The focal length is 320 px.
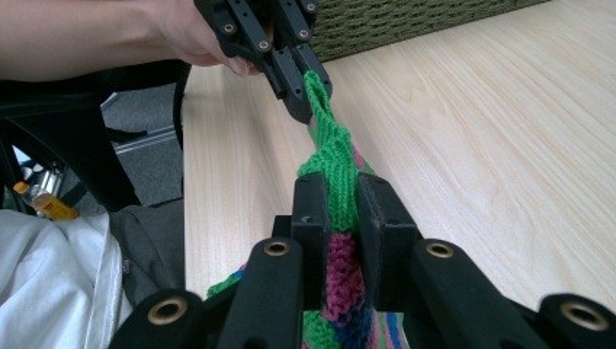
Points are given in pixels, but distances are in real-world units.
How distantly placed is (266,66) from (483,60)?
0.273m

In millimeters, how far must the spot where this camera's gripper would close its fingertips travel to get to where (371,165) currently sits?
175

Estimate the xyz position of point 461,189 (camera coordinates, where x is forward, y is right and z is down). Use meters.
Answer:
(0.251, 0.122, 0.012)

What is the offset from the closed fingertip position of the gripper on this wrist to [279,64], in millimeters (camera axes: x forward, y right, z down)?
(64, -24, -68)

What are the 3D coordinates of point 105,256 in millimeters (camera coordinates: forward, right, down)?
(333, -215, 87)

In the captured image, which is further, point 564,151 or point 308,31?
point 564,151

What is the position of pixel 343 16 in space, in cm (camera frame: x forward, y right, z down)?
(34.8, 4.0, -17.4)

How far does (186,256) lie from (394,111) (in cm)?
23.3

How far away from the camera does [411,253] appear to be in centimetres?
6.9

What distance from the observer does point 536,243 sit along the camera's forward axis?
216 mm

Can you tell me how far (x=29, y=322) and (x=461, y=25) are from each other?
0.541 m

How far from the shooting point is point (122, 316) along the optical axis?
31.2cm

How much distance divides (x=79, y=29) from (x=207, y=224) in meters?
0.213

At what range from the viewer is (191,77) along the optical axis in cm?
40.8

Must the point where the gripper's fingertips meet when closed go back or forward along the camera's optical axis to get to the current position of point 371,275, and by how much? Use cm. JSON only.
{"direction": "back", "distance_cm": 3.2}

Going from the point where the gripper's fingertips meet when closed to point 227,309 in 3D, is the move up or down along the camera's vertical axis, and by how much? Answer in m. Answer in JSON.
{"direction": "down", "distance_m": 0.021}

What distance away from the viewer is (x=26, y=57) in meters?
0.307

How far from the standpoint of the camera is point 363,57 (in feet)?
1.238

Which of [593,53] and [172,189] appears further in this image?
[172,189]

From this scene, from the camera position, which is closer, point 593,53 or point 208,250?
point 208,250

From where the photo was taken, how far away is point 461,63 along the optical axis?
343 millimetres

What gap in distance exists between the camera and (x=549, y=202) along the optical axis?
23.2 centimetres

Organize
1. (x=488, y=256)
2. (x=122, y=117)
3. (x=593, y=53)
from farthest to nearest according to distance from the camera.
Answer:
(x=122, y=117) → (x=593, y=53) → (x=488, y=256)

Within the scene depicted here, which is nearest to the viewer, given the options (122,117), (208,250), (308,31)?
(308,31)

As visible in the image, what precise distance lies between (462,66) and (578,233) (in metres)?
0.201

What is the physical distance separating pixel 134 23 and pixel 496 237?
0.335 meters

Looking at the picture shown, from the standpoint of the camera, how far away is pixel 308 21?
0.202 m
